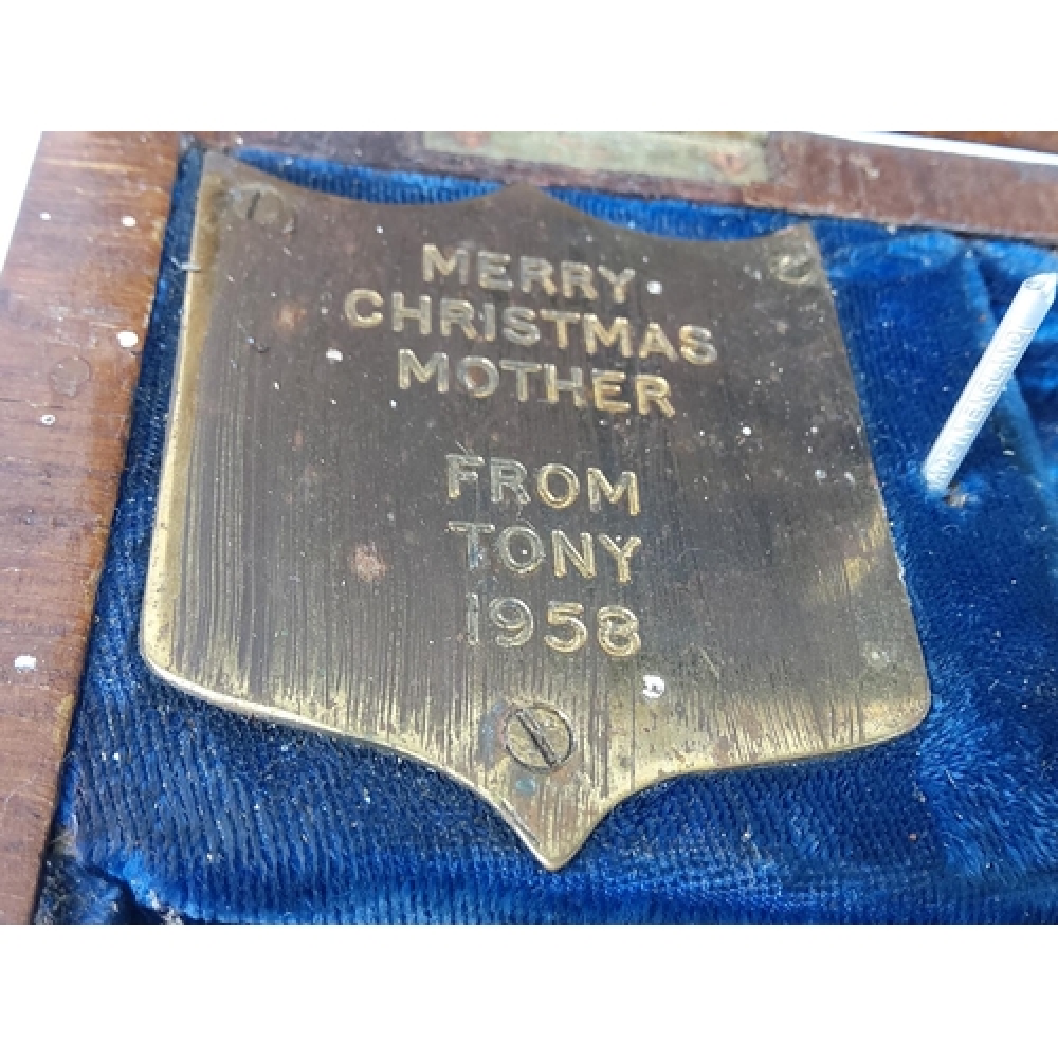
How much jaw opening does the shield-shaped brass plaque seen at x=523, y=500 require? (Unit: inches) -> Around 2.2 inches.
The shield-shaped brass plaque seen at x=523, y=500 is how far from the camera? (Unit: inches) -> Around 5.0 inches.
